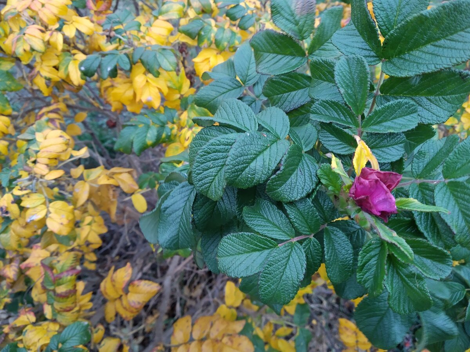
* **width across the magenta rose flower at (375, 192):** 0.03 metres
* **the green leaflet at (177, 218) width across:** 0.02 metres
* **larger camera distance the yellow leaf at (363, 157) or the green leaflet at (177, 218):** The green leaflet
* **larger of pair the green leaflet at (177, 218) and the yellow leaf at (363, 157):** The green leaflet
